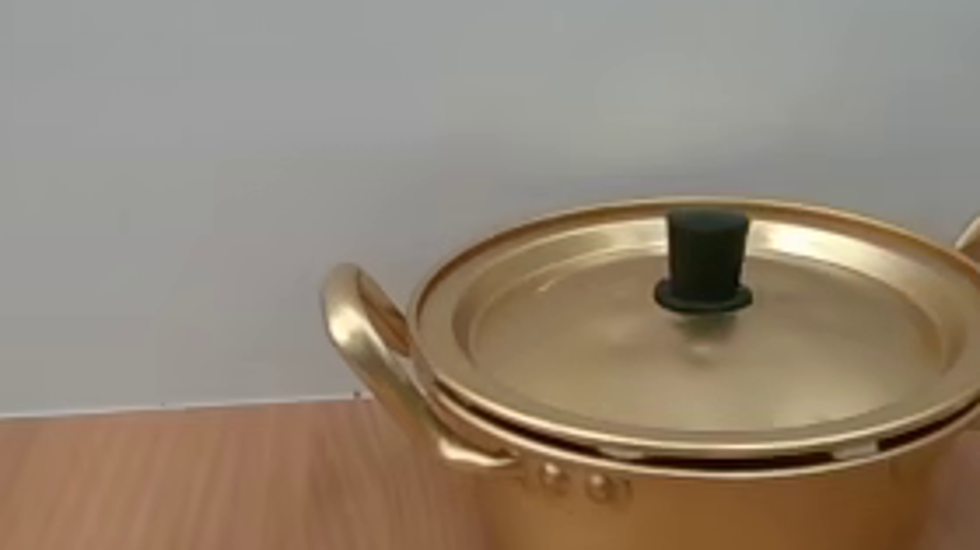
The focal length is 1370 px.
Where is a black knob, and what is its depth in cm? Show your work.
Position in the image: (705, 236)
Endpoints: (703, 208), (703, 313)
Span in the image = 313 - 208 = 105 px
Actual span ~ 2.9 cm
Distance from the camera = focal length * actual span / span in the image = 1370 * 2.9 / 105 = 37.8 cm
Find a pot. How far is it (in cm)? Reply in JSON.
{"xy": [698, 404], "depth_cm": 34.1}
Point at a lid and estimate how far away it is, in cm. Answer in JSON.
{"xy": [684, 331], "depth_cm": 37.1}
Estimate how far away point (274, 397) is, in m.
0.509
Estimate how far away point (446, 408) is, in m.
0.350
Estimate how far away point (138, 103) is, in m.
0.455
